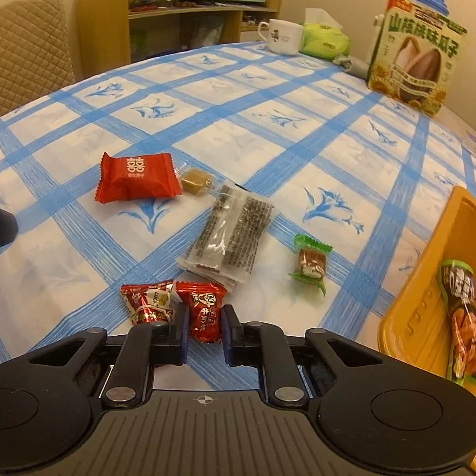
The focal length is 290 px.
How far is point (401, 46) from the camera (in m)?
0.384
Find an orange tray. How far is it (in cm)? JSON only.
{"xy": [413, 332], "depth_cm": 16.9}
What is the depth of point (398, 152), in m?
0.329
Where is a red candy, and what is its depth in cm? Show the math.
Pixel: (144, 176)
Opposite edges: (134, 156), (138, 198)
Apparent size = √((138 − 134)² + (198 − 156)²) = 42 px
True size ≈ 3.5 cm
Depth = focal length × true size / apparent size = 290 × 3.5 / 42 = 24.2 cm
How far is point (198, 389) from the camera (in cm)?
14.9
